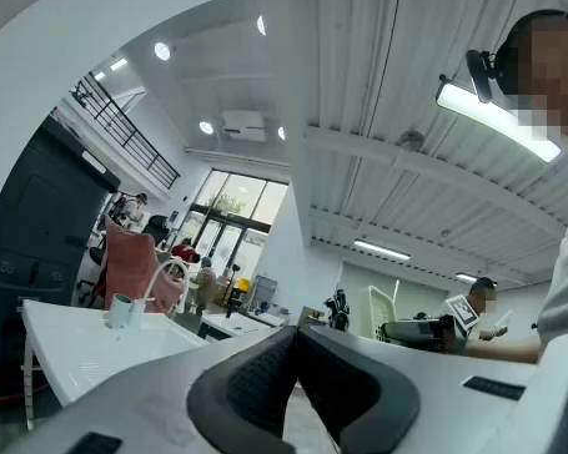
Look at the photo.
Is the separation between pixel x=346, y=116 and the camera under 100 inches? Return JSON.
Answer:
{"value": true}
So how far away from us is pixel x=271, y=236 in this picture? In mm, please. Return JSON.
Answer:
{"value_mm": 5357}
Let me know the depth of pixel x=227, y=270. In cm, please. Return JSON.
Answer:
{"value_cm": 526.6}
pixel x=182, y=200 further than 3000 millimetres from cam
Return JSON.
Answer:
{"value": true}
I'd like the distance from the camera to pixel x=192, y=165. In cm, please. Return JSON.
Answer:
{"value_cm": 687.2}
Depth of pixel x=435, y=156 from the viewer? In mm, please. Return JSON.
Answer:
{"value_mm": 1546}
